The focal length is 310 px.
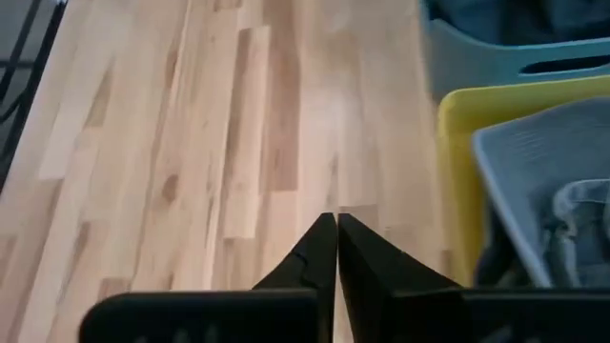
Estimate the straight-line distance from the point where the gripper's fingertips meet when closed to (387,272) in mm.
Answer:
45

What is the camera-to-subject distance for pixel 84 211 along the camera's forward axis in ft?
1.232

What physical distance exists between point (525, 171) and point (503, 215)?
2.11 inches

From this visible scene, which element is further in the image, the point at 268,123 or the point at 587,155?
the point at 268,123

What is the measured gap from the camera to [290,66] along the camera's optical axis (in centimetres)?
39.2

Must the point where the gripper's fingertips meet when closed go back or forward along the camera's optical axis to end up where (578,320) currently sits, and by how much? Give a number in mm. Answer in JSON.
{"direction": "back", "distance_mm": 73}

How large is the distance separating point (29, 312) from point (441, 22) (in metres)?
0.522

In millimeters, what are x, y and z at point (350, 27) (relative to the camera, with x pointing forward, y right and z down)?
(395, 50, -186)

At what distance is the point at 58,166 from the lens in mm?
406

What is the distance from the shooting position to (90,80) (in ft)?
1.476

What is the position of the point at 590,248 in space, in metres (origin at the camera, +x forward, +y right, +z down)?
(0.229, 0.208, 0.057)

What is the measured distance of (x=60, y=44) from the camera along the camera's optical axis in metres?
0.490

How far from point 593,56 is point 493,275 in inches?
7.86

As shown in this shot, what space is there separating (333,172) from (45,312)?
0.355 metres

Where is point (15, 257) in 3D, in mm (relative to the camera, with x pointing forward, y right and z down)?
(372, -358, 103)

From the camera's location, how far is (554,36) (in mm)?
265

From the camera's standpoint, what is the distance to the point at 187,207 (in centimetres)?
35.4

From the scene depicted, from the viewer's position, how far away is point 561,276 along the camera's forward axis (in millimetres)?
219

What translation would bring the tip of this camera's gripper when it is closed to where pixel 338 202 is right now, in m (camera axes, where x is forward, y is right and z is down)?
(0.215, 0.018, 0.013)

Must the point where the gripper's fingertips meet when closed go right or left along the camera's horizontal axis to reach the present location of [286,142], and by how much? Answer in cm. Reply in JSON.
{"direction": "left", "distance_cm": 3.9}

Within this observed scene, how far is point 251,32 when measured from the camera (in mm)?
422

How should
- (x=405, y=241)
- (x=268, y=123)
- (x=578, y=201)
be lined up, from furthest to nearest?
(x=268, y=123) > (x=405, y=241) > (x=578, y=201)

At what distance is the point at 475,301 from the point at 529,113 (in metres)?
0.325

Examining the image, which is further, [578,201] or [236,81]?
[236,81]

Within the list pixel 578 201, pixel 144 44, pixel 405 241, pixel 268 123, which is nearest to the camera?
pixel 578 201

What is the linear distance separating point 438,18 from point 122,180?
398mm

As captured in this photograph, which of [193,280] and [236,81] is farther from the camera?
[236,81]
